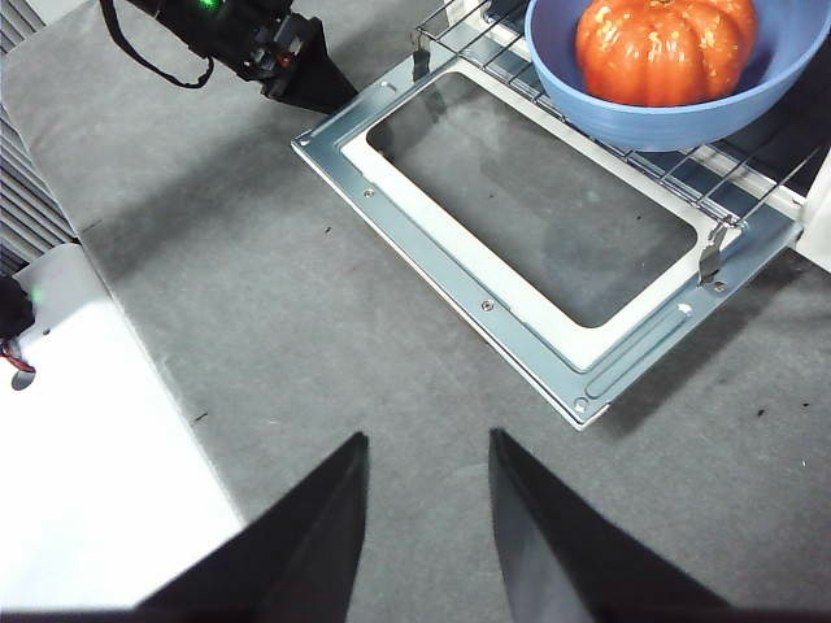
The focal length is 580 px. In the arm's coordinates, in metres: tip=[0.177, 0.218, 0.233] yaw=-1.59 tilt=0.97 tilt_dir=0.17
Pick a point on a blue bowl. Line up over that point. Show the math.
Blue bowl: pixel (795, 26)
Where the gripper would land: (531, 590)
Offset right in the picture ≈ 0.151 m
Offset up in the picture ≈ 0.212 m
Picture right, in the arm's axes = (cos(yaw), sin(yaw)) = (cos(-1.59), sin(-1.59)) = (-0.019, -1.000)
Picture up, in the arm's axes = (-sin(yaw), cos(yaw)) = (1.000, -0.019)
Move = offset right * picture right + offset up * picture up = 0.151 * (-0.019, -1.000) + 0.212 * (1.000, -0.019) = (0.209, -0.155) m
Target = tip + move = (0.177, 0.218) + (0.209, -0.155) = (0.386, 0.063) m
Length of the move = sqrt(0.209^2 + (-0.155)^2) = 0.260 m
Lined up before the move (within 0.02 m)? 0.260 >= 0.02, so no
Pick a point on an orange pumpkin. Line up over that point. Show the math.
Orange pumpkin: pixel (647, 52)
Where the gripper would land: (531, 590)
Offset right in the picture ≈ 0.084 m
Offset up in the picture ≈ 0.206 m
Picture right, in the arm's axes = (cos(yaw), sin(yaw)) = (cos(-1.59), sin(-1.59)) = (-0.019, -1.000)
Picture up, in the arm's axes = (-sin(yaw), cos(yaw)) = (1.000, -0.019)
Move = offset right * picture right + offset up * picture up = 0.084 * (-0.019, -1.000) + 0.206 * (1.000, -0.019) = (0.204, -0.088) m
Target = tip + move = (0.177, 0.218) + (0.204, -0.088) = (0.381, 0.130) m
Length of the move = sqrt(0.204^2 + (-0.088)^2) = 0.222 m
Lined up before the move (within 0.02 m)? 0.222 >= 0.02, so no
